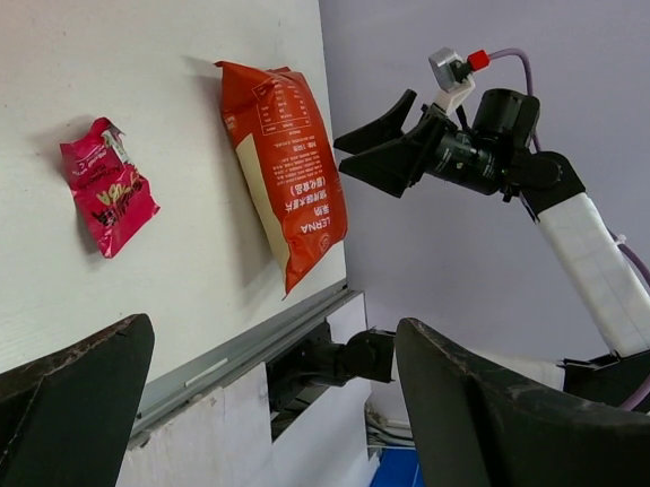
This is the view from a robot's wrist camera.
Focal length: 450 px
**Question:** What is the real-world size of the red chip bag seen at (x=269, y=112) at its longest (millimeters)? Answer in a sentence.
**Answer:** Measured end to end, the red chip bag seen at (x=269, y=112) is approximately 221mm.

